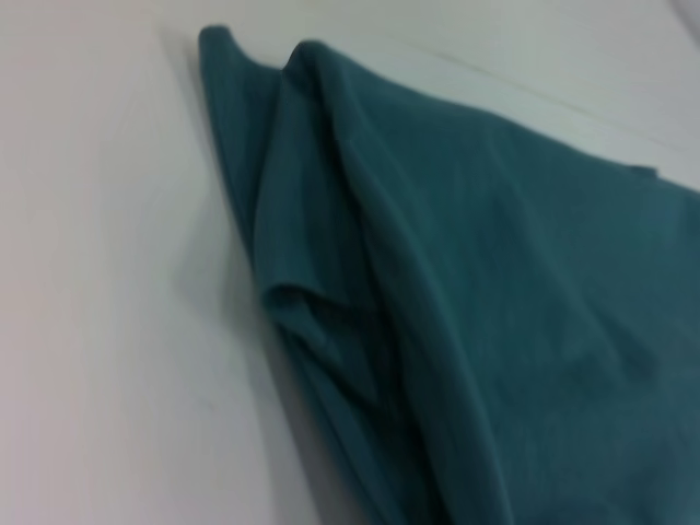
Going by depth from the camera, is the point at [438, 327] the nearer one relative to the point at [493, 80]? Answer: yep
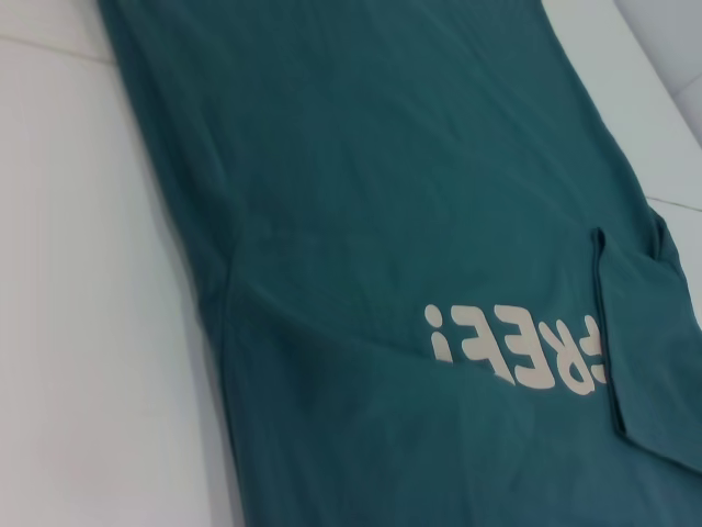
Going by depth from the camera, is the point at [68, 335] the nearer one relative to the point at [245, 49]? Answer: yep
